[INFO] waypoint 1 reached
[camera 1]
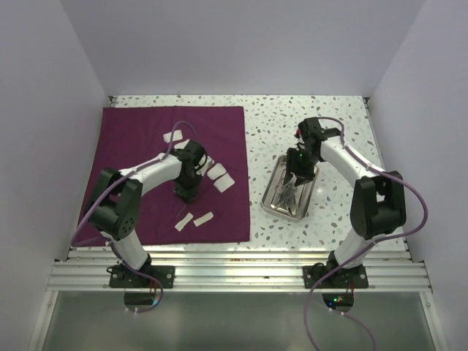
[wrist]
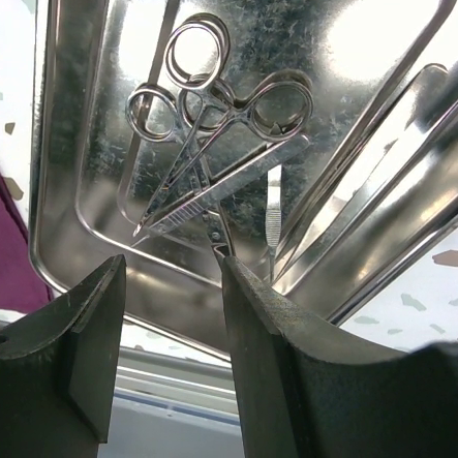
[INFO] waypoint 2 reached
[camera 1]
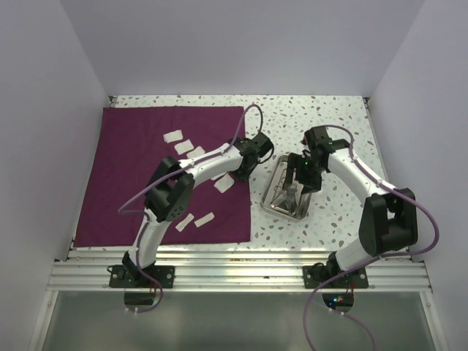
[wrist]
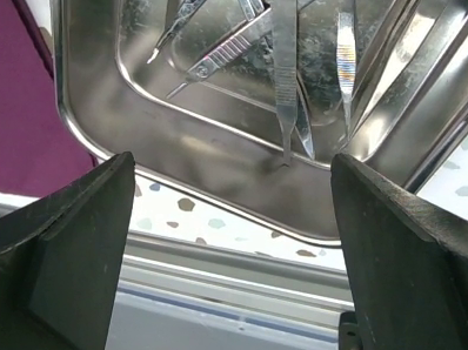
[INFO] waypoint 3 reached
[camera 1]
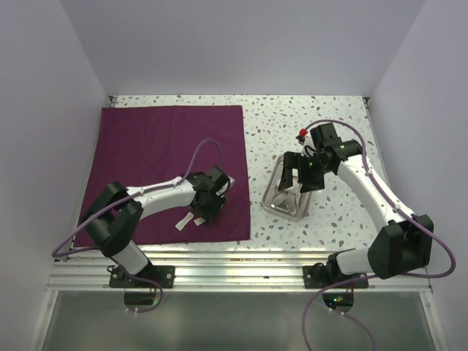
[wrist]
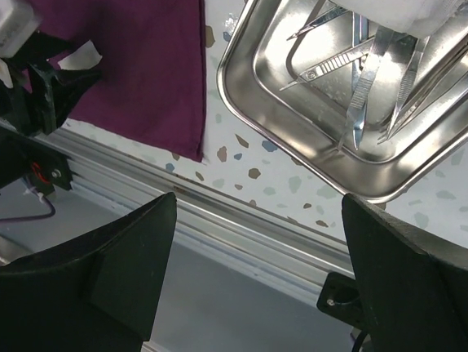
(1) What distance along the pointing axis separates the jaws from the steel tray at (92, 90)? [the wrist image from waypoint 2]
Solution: Approx. 72 mm.
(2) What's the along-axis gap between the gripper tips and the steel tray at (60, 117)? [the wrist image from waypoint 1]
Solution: 90 mm.
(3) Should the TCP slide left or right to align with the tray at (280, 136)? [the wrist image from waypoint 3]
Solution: Right!
